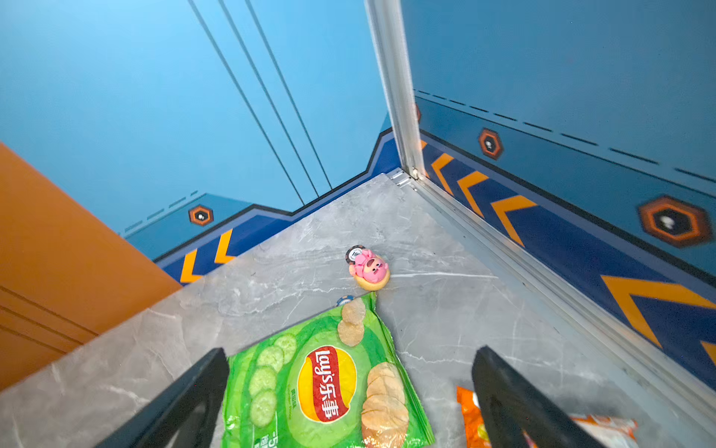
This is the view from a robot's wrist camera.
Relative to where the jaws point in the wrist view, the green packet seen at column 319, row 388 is 22 cm down.
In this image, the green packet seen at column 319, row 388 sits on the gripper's left.
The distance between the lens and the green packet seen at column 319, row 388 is 30 cm.
